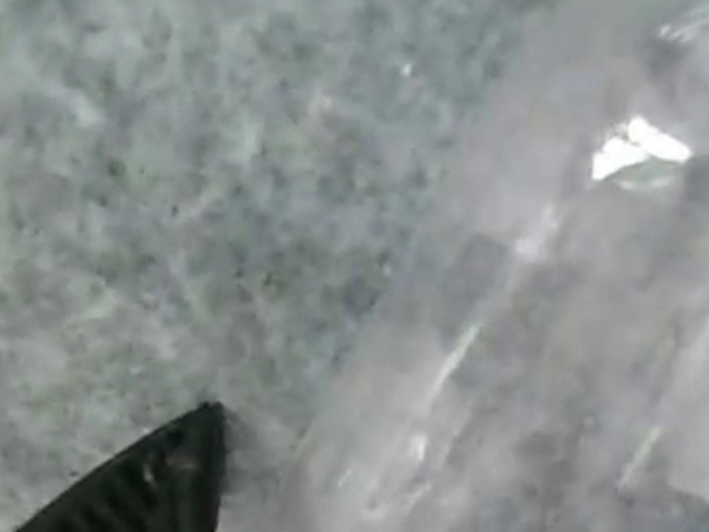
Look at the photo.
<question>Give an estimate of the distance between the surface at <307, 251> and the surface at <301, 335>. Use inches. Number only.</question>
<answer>0.4</answer>
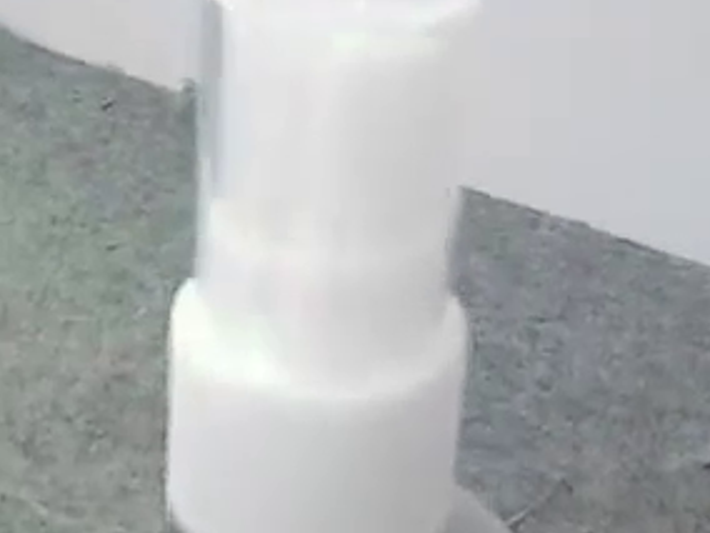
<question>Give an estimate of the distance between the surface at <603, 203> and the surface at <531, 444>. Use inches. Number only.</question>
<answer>5.9</answer>
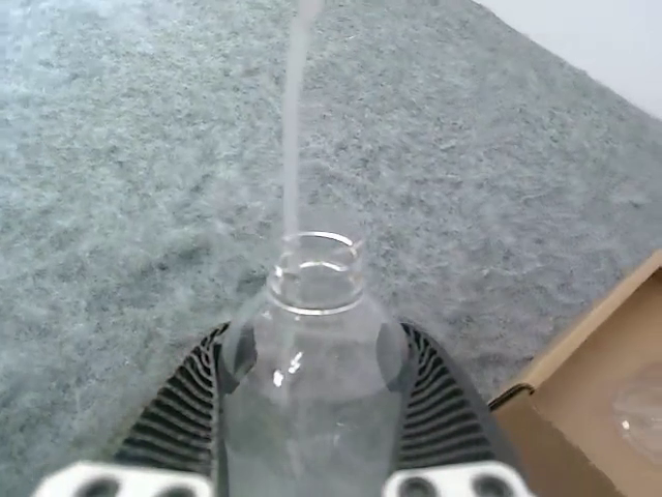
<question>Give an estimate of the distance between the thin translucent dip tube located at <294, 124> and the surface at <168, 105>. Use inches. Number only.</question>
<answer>3.0</answer>
